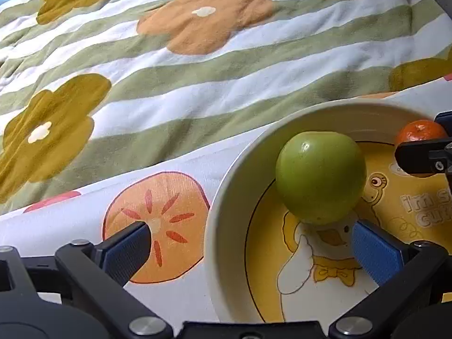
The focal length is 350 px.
(1) To drag the green apple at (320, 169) toward the middle of the image, which side of it do you hold, right or left?
Solution: left
(2) From the camera's view, which side of the green apple should you push, left or right, to slide it away from the orange at (169, 200)?
Solution: left
